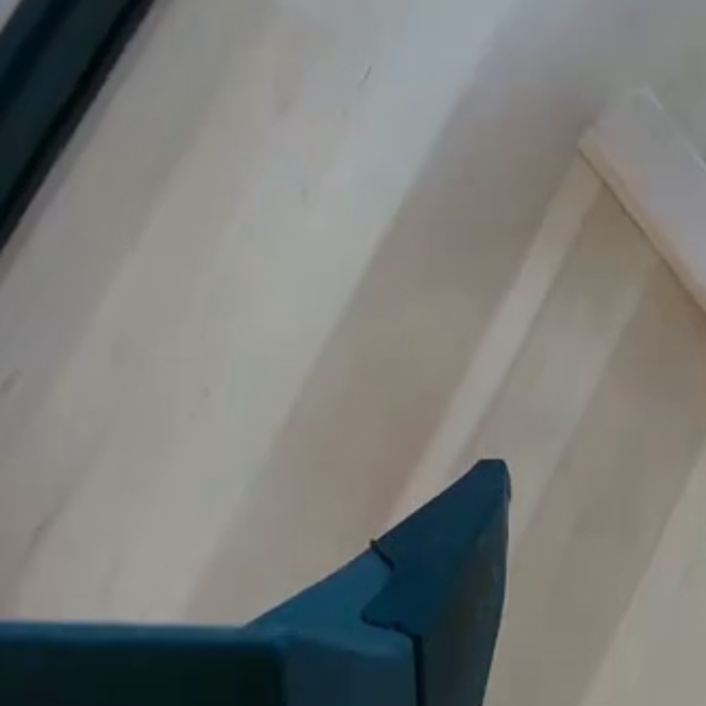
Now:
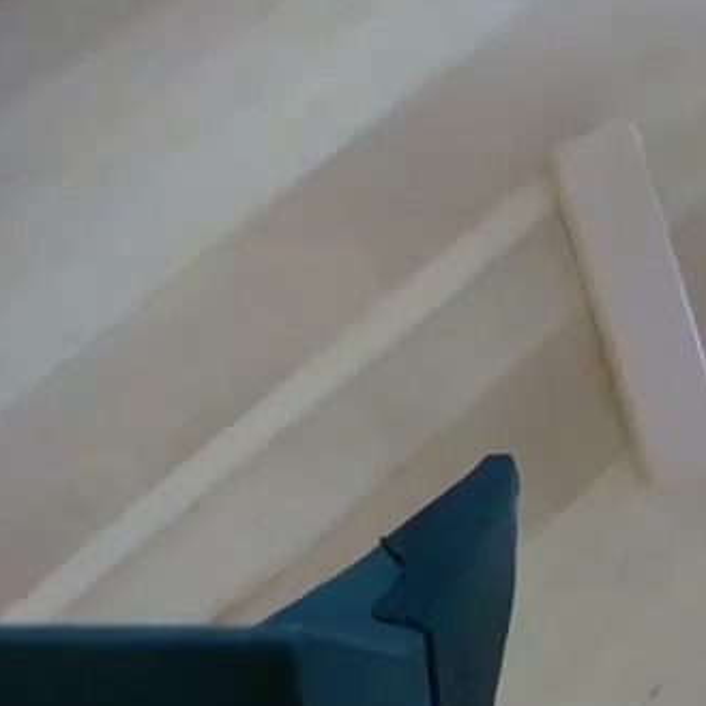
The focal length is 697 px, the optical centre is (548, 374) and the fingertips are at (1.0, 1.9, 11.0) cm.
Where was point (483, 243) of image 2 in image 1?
[555, 235]
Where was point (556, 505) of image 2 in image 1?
[701, 430]
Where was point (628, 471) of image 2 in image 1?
out of view
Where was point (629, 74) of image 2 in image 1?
[620, 41]
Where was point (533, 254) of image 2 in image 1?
[599, 229]
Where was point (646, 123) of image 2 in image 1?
[653, 82]
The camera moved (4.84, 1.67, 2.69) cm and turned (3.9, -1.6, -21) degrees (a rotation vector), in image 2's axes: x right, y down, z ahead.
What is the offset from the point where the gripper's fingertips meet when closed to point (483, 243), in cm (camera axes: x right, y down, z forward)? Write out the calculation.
In image 1: (555, 235)
Lens distortion: small
Corrected for the turn = (555, 235) rotated by (-3.9, 1.6, 21) degrees = (614, 298)
Disparity in x = 614 - 483 = 131 px
Pixels from centre = 614 - 548 = 66 px
Depth = (focal length × move right - pixels from centre × move ahead) / disparity = (697 × 4.84 - 66 × 2.69) / 131 = (3373.48 - 177.54) / 131 = 3195.94 / 131 = 24.4 cm
Right of the camera = (x - centre x) × depth / focal length = (483 - 548) × 24.4 / 697 = -2.3 cm
Down from the camera = (y - centre y) × depth / focal length = (243 - 374) × 24.4 / 697 = -4.6 cm
From the fingertips = (right, down, depth) - fingertips = (-2.3, -4.6, 24.4) - (1.0, 1.9, 11.0) = (-3.3, -6.5, 13.4) cm
If I closed now, would that point be between the fingertips? no
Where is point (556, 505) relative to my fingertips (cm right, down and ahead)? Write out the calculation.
In image 1: (701, 430)
Lens distortion: small
Corrected for the turn = (701, 430) rotated by (-3.9, 1.6, 21) degrees = (683, 533)
Disparity in x = 683 - 556 = 127 px
Pixels from centre = 683 - 548 = 135 px
Depth = (focal length × move right - pixels from centre × move ahead) / disparity = (697 × 4.84 - 135 × 2.69) / 127 = (3373.48 - 363.15) / 127 = 3010.33 / 127 = 23.7 cm
Right of the camera = (x - centre x) × depth / focal length = (556 - 548) × 23.7 / 697 = 0.3 cm
Down from the camera = (y - centre y) × depth / focal length = (505 - 374) × 23.7 / 697 = 4.5 cm
From the fingertips = (right, down, depth) - fingertips = (0.3, 4.5, 23.7) - (1.0, 1.9, 11.0) = (-0.7, 2.6, 12.7) cm
If I closed now, would that point be between the fingertips? no
